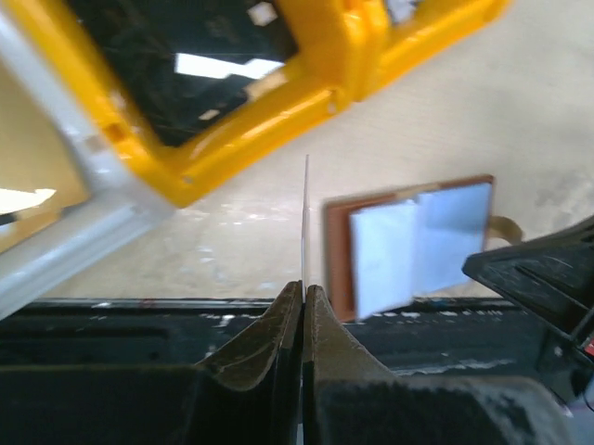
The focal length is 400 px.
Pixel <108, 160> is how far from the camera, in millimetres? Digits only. 165
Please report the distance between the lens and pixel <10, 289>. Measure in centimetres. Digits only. 20.6
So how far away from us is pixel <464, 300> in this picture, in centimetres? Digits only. 38.2
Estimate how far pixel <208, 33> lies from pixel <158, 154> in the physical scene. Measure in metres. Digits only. 0.073
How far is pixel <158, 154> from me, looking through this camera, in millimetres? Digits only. 193
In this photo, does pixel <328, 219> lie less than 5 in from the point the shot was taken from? no
